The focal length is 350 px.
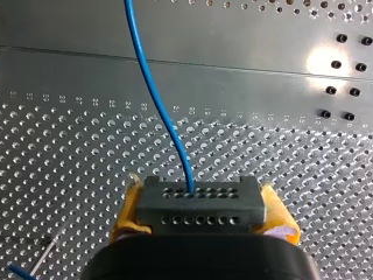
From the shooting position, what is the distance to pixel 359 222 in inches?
18.91

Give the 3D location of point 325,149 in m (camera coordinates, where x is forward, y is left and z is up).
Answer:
(0.452, -0.181, -0.013)

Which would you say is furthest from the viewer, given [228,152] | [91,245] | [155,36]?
[91,245]

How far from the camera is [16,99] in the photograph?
0.440 m

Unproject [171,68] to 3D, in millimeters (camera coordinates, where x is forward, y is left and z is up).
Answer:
(425, 17, 86)

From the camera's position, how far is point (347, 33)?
0.410 m

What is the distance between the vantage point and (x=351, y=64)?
420mm

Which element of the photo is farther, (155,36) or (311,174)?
(311,174)

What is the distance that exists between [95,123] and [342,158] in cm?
32.3

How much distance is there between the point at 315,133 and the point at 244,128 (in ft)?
0.299

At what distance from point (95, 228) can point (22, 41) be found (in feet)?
0.838

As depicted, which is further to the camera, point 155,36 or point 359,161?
point 359,161

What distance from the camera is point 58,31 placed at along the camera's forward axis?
0.416 meters

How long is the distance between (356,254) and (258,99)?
27.1cm

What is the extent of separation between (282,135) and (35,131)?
1.034ft

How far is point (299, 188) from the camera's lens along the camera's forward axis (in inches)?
18.41

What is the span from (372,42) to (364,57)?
0.062 feet

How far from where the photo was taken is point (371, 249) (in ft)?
1.619

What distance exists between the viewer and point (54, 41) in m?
0.420

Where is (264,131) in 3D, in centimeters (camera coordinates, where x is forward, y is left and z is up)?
(44.5, -10.0, 1.1)

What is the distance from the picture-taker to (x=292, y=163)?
0.458 meters

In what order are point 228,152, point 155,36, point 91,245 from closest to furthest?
point 155,36 < point 228,152 < point 91,245
